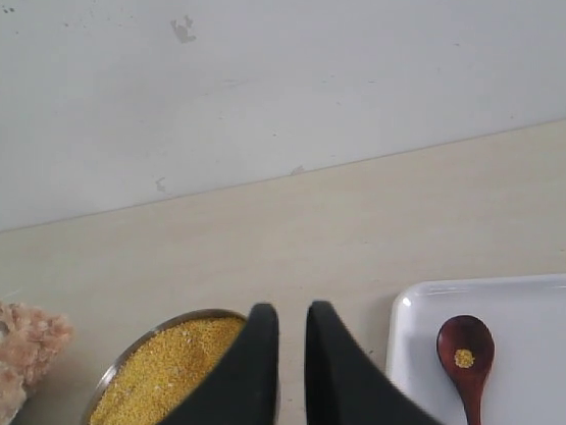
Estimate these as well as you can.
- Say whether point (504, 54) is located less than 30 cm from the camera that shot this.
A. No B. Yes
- A. No
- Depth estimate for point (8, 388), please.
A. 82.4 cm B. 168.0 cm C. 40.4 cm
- C. 40.4 cm
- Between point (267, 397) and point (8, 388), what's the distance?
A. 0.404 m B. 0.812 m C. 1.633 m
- A. 0.404 m
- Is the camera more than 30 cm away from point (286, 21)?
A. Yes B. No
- A. Yes
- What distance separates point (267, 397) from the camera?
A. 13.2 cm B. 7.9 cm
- B. 7.9 cm
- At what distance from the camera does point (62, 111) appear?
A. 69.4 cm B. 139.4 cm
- A. 69.4 cm
